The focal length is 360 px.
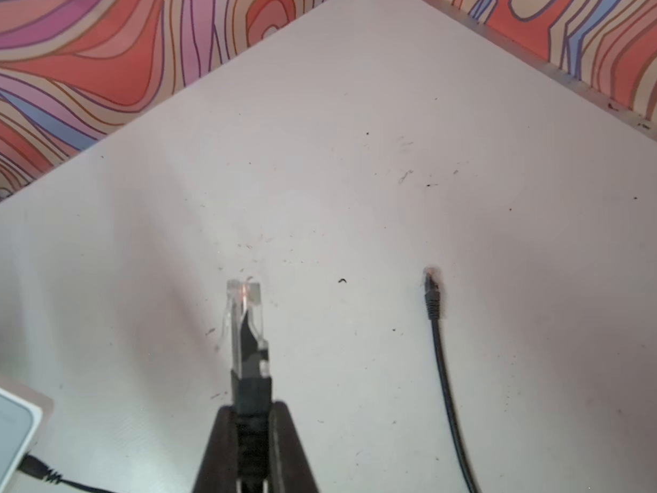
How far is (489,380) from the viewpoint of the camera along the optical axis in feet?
1.120

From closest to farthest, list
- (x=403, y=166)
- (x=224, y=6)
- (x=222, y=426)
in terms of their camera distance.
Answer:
(x=222, y=426) → (x=403, y=166) → (x=224, y=6)

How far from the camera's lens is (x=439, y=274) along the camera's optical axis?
0.378 metres

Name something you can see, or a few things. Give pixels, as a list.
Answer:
- clear-tipped plug (243, 322)

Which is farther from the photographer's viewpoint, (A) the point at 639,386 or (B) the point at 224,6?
(B) the point at 224,6

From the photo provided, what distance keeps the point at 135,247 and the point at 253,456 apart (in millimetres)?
378

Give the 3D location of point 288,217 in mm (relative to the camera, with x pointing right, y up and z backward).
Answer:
(-49, 31, -405)

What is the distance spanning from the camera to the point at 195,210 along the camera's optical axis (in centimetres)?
41.1

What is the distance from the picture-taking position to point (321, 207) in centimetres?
41.0

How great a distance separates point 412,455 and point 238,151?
1.140ft

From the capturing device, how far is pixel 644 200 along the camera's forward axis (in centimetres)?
40.6

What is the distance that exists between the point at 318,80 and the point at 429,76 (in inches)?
5.54

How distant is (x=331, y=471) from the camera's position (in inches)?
12.25

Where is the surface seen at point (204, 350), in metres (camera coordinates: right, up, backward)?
(-0.125, -0.097, -0.347)

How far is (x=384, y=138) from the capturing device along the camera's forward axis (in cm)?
44.5

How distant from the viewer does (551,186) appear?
0.414 metres

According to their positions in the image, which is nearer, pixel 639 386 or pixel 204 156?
pixel 639 386
